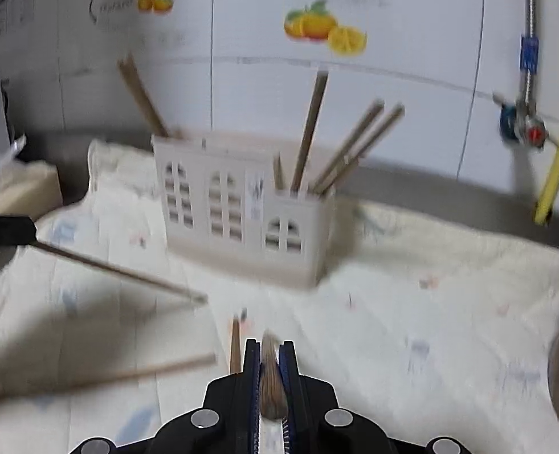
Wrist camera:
Prompt: So how far away from us is point 29,113 in this picture in m? A rough figure will do.
Response: 0.58

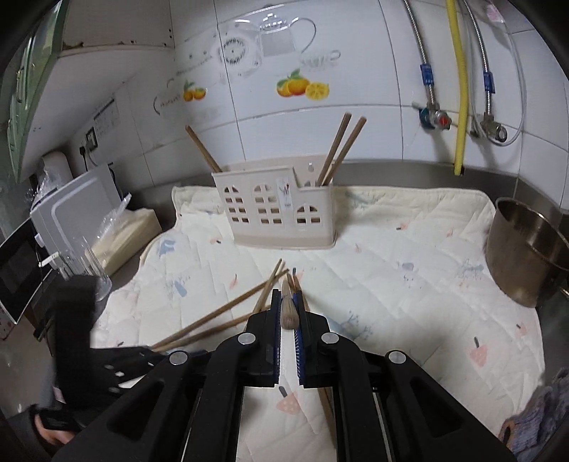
Prompt: So how far away from us is point 151,230 in this picture in m? A rough figure will do.
Response: 0.53

